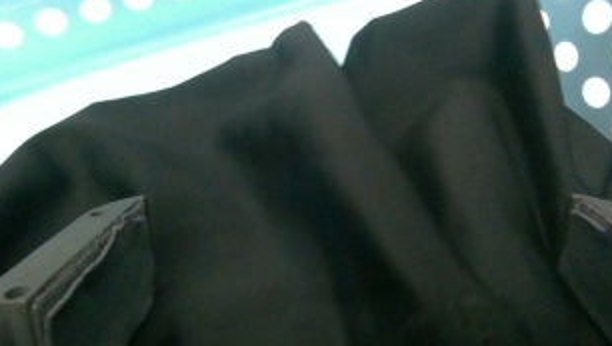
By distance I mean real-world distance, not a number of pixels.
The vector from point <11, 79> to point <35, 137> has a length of 43mm.
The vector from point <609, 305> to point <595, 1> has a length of 87mm.
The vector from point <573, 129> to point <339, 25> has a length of 91mm.
